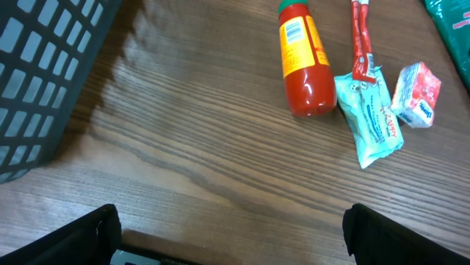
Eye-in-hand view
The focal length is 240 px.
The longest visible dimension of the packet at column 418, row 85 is 0.084 metres.
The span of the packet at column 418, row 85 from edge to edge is 0.056 metres.
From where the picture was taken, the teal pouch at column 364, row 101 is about 0.312 metres away.
